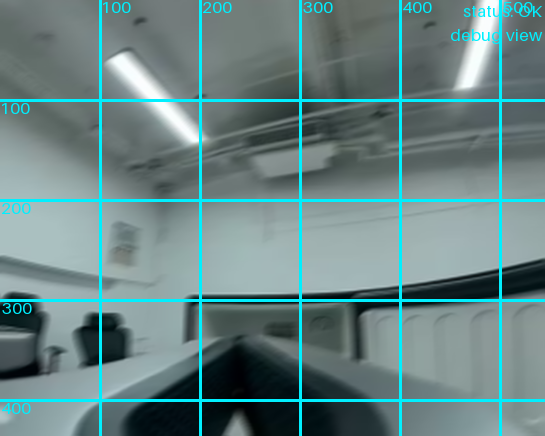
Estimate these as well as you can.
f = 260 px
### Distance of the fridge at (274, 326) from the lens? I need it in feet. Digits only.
2.5

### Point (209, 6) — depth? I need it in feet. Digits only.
5.6

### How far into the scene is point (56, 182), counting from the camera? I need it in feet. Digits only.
7.5

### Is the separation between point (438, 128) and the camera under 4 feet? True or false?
false

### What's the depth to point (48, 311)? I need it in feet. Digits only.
6.7

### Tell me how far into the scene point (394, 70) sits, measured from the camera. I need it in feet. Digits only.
8.3

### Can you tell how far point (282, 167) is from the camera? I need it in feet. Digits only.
10.2

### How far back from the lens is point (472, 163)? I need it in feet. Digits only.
9.0

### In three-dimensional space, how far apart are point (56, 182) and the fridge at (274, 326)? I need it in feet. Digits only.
9.6

